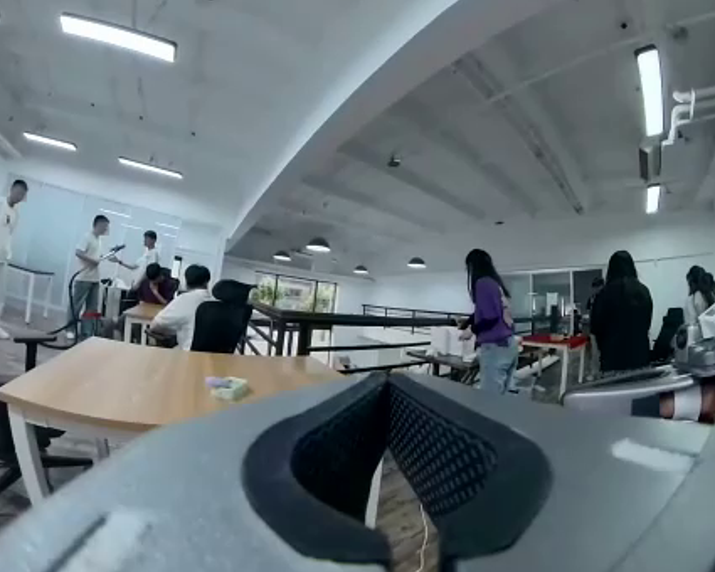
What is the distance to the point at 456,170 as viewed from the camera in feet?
13.261

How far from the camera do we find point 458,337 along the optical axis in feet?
6.319

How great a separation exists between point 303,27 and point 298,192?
3.940 metres

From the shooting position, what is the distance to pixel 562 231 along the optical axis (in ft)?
15.906

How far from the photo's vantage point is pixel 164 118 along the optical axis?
315.7 cm

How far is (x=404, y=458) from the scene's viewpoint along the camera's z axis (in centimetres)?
9.7

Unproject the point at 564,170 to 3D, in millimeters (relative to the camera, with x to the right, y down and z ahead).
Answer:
(3327, -1773, 3061)

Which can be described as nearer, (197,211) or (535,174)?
(535,174)

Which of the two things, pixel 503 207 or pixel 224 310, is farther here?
pixel 503 207

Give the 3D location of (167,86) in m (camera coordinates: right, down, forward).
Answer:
(-2.757, -2.659, 2.473)

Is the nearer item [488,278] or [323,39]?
[488,278]

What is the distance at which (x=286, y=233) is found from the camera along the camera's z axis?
6801mm

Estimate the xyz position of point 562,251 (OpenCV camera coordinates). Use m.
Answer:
(4.826, -0.686, 4.890)

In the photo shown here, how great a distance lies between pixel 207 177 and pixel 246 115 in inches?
95.25

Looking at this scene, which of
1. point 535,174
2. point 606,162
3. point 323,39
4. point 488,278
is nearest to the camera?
point 488,278

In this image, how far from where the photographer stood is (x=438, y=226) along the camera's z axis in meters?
6.556

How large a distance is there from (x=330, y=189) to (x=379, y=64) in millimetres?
4459

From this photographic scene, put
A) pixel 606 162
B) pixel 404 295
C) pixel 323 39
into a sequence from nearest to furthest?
pixel 323 39
pixel 606 162
pixel 404 295

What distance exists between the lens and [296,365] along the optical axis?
1.309 meters

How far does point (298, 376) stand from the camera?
3.770ft

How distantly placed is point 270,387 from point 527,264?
21.154 ft

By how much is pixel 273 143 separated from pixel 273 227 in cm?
299.5

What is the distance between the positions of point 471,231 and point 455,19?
631.8 cm
